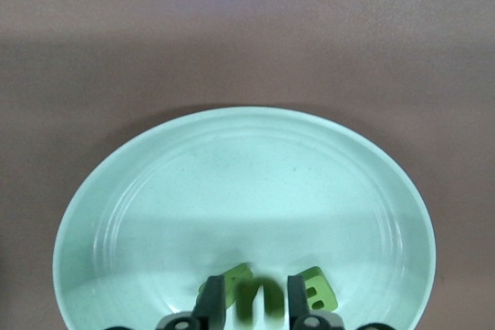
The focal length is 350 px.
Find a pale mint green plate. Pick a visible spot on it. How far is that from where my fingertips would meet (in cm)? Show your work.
Where the fingertips would meet: at (255, 294), depth ≈ 16.4 cm
Pale mint green plate: at (283, 191), depth ≈ 19.3 cm
Forward = object depth - fingertip depth = 19.3 - 16.4 = 2.9 cm
Right of the fingertips ≈ 1.4 cm
Down from the fingertips ≈ -4.5 cm
Distance = √(forward² + right² + down²) = √(2.9² + 1.4² + (-4.5)²) = 5.5 cm
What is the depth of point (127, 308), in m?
0.206
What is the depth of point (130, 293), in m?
0.205
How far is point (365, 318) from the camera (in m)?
0.223
